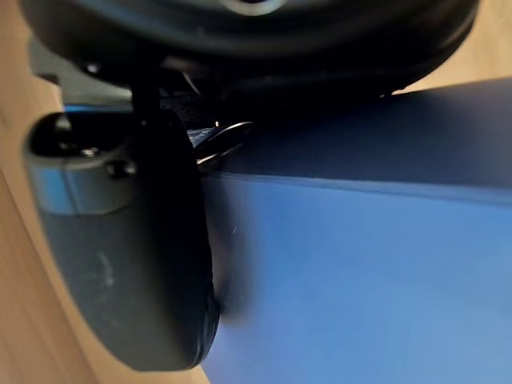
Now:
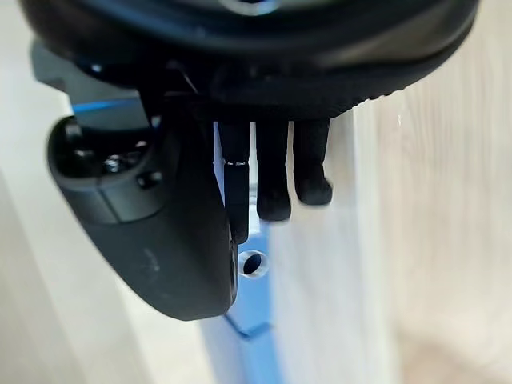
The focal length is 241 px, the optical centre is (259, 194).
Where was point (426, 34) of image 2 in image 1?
on the gripper
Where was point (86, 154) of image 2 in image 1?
on the gripper
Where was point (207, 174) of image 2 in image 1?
on the gripper
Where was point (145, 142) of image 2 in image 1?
moved
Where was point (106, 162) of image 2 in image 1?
on the gripper
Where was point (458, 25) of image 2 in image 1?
on the gripper
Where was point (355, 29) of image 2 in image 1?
on the gripper
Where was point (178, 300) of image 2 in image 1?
on the gripper
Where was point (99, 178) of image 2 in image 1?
on the gripper
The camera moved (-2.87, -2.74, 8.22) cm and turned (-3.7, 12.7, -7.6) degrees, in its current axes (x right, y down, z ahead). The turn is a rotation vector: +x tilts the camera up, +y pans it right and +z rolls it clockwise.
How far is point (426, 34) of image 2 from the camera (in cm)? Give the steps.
In image 1: it moves with the camera, so can't triangulate
Depth ≈ 5.1 cm
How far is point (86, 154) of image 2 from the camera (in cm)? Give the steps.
In image 1: it moves with the camera, so can't triangulate
Depth ≈ 4.8 cm
